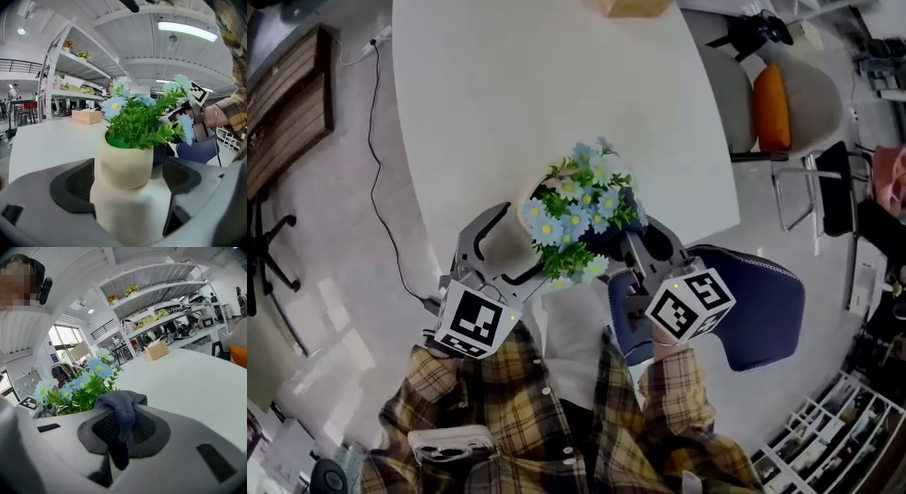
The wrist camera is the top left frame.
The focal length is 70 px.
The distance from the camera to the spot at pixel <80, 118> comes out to 0.49 m.
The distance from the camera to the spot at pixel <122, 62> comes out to 2.38 m.
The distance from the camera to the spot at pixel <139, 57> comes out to 2.17 m.
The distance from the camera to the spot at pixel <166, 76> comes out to 3.18 m.
